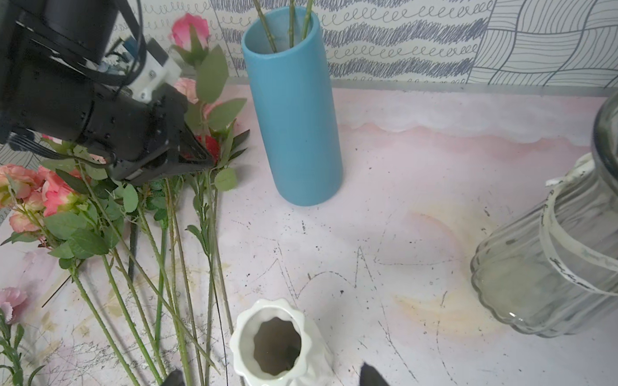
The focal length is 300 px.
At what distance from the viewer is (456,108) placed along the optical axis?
0.48 meters

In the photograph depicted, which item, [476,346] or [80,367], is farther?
[80,367]

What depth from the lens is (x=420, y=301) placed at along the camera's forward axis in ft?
1.14

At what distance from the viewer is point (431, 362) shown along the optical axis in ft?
1.04

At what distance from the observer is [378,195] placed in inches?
16.66

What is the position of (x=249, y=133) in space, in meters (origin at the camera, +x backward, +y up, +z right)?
(-0.514, 0.095, -0.107)

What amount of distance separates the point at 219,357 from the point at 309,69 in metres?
0.31

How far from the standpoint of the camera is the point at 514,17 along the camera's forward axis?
437 millimetres

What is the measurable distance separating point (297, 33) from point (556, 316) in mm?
322

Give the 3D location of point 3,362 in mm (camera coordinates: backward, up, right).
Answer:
(-359, -230, -445)

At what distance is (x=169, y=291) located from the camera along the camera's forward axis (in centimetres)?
38.3

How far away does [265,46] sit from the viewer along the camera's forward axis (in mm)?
298

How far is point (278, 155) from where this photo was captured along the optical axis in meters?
0.35

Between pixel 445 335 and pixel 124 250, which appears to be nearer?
pixel 445 335

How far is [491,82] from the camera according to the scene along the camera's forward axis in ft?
1.69

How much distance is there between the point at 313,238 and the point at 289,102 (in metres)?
0.18

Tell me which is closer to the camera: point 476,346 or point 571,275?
point 571,275

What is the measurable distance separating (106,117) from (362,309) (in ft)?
1.05

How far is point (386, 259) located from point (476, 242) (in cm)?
10.3

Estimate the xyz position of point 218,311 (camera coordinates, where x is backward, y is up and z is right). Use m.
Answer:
(-0.365, -0.144, -0.119)

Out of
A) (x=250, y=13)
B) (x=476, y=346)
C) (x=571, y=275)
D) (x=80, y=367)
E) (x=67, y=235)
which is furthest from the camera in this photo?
(x=250, y=13)

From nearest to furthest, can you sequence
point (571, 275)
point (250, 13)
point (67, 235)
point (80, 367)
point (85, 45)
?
point (85, 45) < point (571, 275) < point (80, 367) < point (67, 235) < point (250, 13)

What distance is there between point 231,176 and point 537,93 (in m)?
0.45
